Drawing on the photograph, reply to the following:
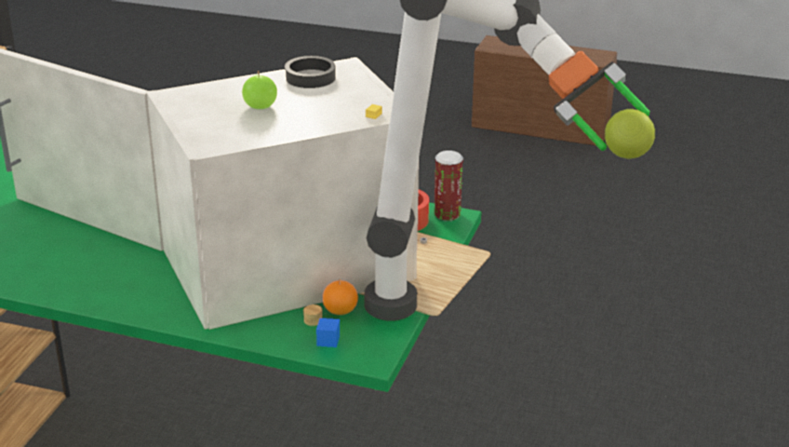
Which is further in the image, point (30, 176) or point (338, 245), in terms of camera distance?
point (30, 176)

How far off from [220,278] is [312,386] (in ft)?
4.774

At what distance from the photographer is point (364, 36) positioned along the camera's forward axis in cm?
573.8

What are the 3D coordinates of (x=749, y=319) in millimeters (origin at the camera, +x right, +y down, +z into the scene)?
(1102, 299, 3720)

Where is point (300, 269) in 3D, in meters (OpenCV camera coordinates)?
(-0.164, 0.080, 2.074)

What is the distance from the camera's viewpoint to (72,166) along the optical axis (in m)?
2.300

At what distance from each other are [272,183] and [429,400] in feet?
5.050

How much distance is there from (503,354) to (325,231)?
5.284ft

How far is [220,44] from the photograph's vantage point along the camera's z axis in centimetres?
564.8

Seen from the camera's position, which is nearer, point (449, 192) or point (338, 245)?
point (338, 245)

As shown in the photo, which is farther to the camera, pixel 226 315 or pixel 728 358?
pixel 728 358

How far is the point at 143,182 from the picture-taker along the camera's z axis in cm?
221.0

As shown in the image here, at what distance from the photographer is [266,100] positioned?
2024mm

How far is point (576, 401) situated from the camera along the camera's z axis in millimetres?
3370

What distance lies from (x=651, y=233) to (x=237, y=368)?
156.1 centimetres

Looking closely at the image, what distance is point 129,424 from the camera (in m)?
3.277

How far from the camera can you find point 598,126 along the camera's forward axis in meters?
4.701
